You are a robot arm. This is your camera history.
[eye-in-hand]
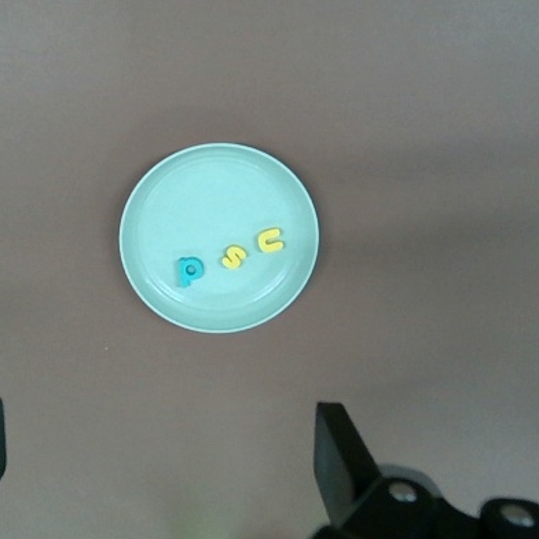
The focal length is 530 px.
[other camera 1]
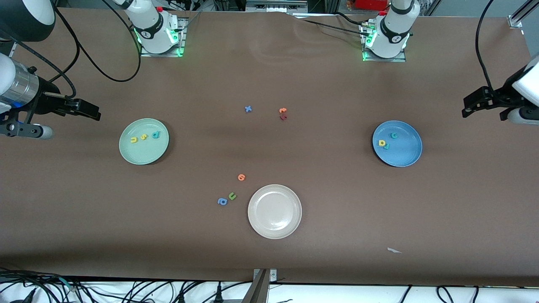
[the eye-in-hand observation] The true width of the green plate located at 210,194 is 20.0 cm.
